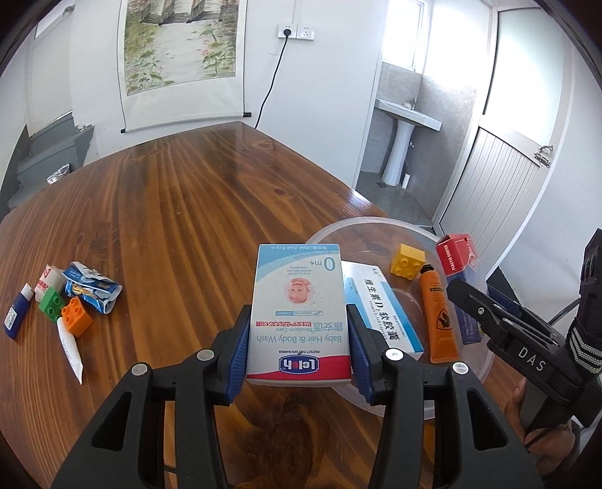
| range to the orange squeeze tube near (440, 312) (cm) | 19.6 |
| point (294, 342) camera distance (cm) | 9.5 |
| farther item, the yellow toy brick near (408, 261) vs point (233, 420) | yellow toy brick near (408, 261) |
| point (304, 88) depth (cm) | 92.3 |
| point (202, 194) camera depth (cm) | 33.5 |
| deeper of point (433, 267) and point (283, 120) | point (283, 120) |
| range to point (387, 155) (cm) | 201.7 |
